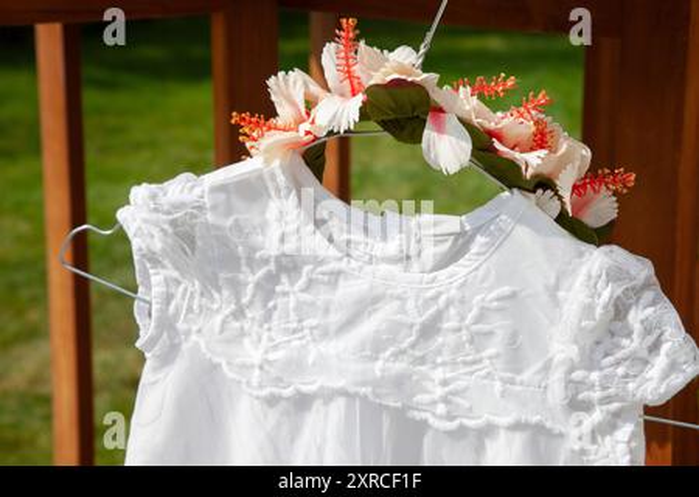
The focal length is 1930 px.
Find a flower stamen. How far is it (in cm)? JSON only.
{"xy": [348, 55], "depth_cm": 114.6}
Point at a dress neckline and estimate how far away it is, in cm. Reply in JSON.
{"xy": [381, 250], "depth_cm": 116.7}
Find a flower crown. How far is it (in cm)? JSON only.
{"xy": [437, 128], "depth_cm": 112.4}
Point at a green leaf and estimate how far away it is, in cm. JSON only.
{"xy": [511, 173], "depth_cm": 112.8}
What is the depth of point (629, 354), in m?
1.102
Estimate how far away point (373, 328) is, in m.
1.170
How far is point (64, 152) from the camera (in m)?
1.762
